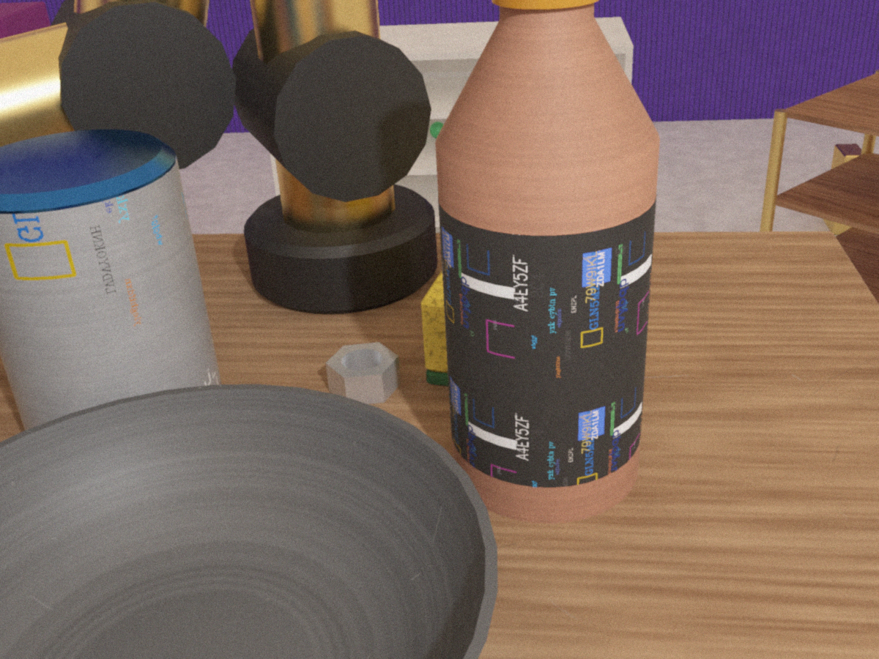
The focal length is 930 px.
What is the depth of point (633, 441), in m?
0.31
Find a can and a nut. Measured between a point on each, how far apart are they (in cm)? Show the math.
Can: at (97, 274), depth ≈ 29.7 cm
Nut: at (365, 381), depth ≈ 36.5 cm
Gap in the image plane ≈ 8.9 cm
Depth gap = 36.5 − 29.7 = 6.8 cm
Straight-line distance = √(gap in the image plane² + depth gap²) = √(8.9² + 6.8²) = 11.2 cm
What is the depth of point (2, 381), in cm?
40.2
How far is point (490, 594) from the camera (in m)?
0.22
